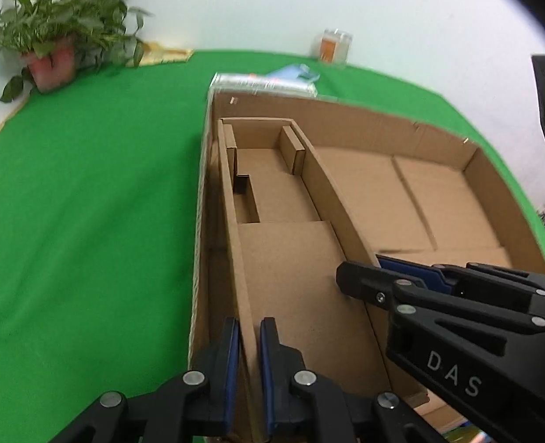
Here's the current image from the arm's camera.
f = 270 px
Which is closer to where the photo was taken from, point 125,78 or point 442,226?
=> That's point 442,226.
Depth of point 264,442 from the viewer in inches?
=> 2.8 inches, roughly.
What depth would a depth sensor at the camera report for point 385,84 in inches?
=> I'd say 26.0 inches.
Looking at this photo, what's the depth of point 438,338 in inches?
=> Maybe 2.6 inches.
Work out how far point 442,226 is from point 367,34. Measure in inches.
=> About 26.5 inches.
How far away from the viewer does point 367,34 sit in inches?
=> Looks like 24.9 inches.
